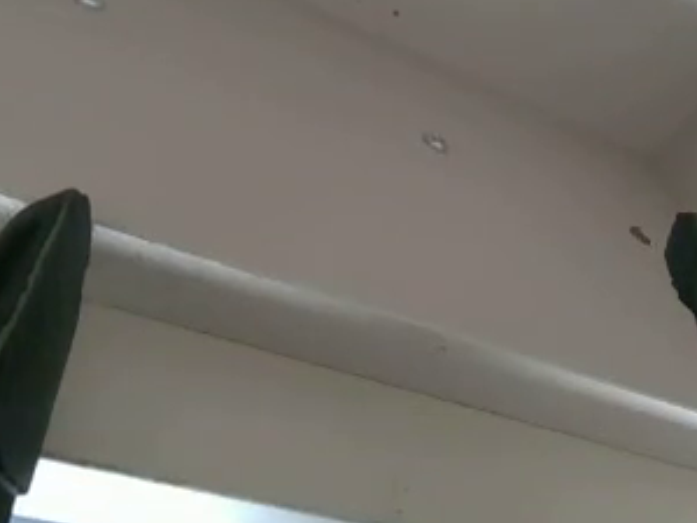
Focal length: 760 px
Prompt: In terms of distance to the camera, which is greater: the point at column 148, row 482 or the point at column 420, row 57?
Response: The point at column 420, row 57 lies farther out.

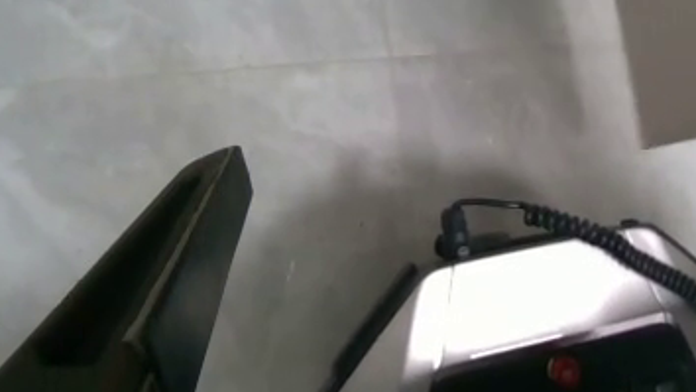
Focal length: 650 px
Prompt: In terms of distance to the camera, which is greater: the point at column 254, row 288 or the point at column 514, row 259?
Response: The point at column 254, row 288 lies farther out.

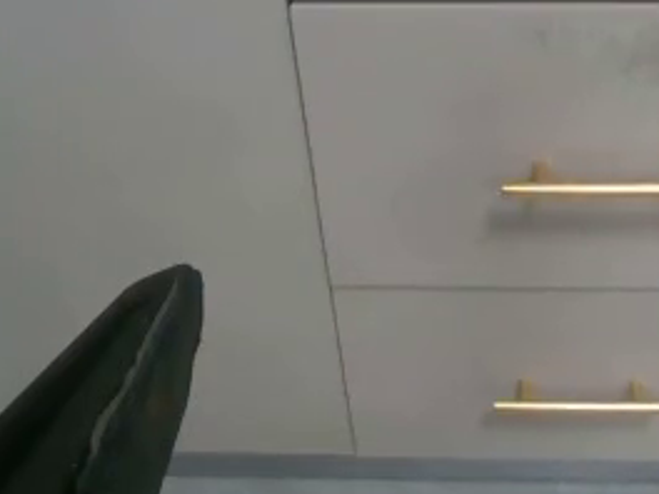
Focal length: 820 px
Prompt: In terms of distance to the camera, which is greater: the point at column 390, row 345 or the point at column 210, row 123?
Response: The point at column 390, row 345 lies farther out.

